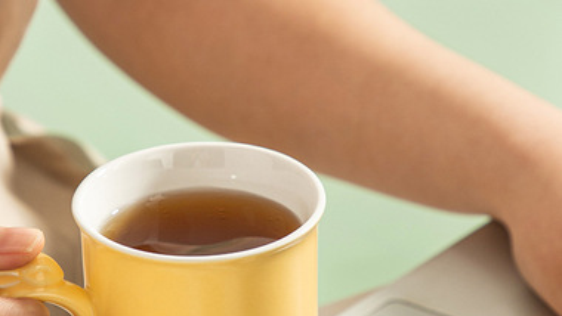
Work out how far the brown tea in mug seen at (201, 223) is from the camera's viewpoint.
approximately 62.1 cm

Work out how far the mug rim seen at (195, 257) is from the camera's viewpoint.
approximately 57.1 cm

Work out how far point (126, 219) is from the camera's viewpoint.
approximately 61.8 cm

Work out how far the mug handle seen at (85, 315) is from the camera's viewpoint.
approximately 60.0 cm

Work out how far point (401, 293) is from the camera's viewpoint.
approximately 79.9 cm

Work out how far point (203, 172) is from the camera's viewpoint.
approximately 62.8 cm

